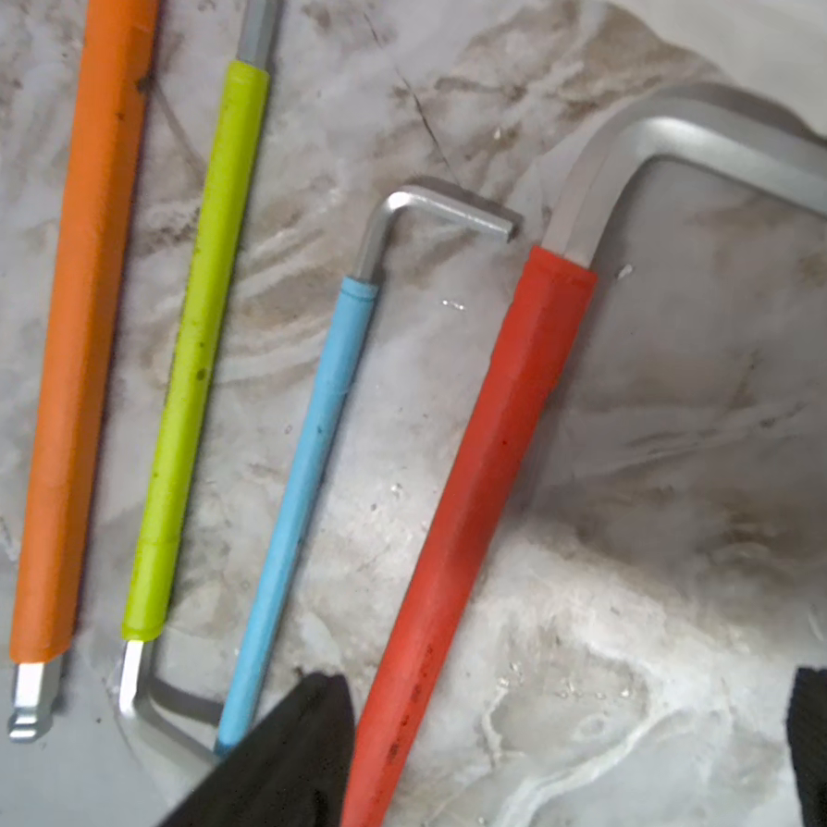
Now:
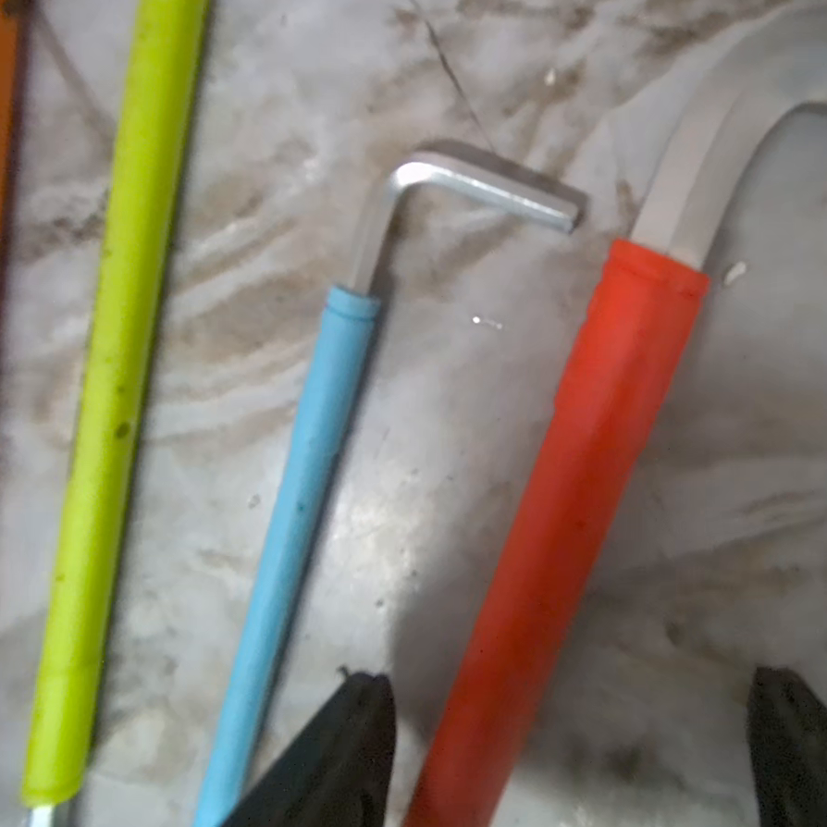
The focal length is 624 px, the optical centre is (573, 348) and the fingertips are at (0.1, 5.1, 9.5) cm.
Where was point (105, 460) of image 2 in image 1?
[189, 396]
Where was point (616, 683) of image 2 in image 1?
[541, 572]
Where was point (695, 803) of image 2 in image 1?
[598, 666]
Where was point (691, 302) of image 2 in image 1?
[583, 291]
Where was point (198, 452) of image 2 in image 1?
[251, 393]
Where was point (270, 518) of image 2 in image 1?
[299, 442]
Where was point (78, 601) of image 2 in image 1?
[166, 495]
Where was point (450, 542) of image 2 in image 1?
[424, 463]
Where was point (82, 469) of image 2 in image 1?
[173, 402]
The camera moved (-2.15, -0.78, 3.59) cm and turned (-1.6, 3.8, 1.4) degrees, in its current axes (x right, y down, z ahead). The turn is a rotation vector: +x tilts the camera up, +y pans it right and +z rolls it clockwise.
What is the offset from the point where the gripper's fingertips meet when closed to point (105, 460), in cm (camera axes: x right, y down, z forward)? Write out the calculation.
Match in image 1: (189, 396)
Lens distortion: small
With the camera's turn undone = (189, 396) rotated by (1.6, -3.8, -1.4) degrees = (131, 391)
Parallax in y = 391 − 460 = -69 px
Pixels from centre = 391 − 348 = 43 px
Depth = (focal length × move down − pixels from centre × move ahead) ÷ parallax = (624 × (-0.78) − 43 × 3.59) ÷ (-69) = (-486.72 − 154.37) ÷ (-69) = -641.09 ÷ (-69) = 9.3 cm
Right of the camera = (x − centre x) × depth ÷ focal length = (105 − 573) × 9.3 ÷ 624 = -7.0 cm
Down from the camera = (y − centre y) × depth ÷ focal length = (460 − 348) × 9.3 ÷ 624 = 1.7 cm
Offset = (right, down, depth) − fingertips = (-7.0, 1.7, 9.3) − (0.1, 5.1, 9.5) = (-7.1, -3.4, -0.2) cm
Between the fingers? no
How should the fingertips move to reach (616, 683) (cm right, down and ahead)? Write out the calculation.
Match in image 1: (541, 572)
Lens distortion: small
With the camera's turn undone = (541, 572) rotated by (1.6, -3.8, -1.4) degrees = (505, 555)
Parallax in y = 555 − 683 = -128 px
Pixels from centre = 555 − 348 = 207 px
Depth = (focal length × move down − pixels from centre × move ahead) ÷ parallax = (624 × (-0.78) − 207 × 3.59) ÷ (-128) = (-486.72 − 743.13) ÷ (-128) = -1229.85 ÷ (-128) = 9.6 cm
Right of the camera ≈ 0.7 cm
Down from the camera ≈ 4.8 cm
Offset = (right, down, depth) − fingertips = (0.7, 4.8, 9.6) − (0.1, 5.1, 9.5) = (0.6, -0.3, 0.1) cm
Between the fingers? yes
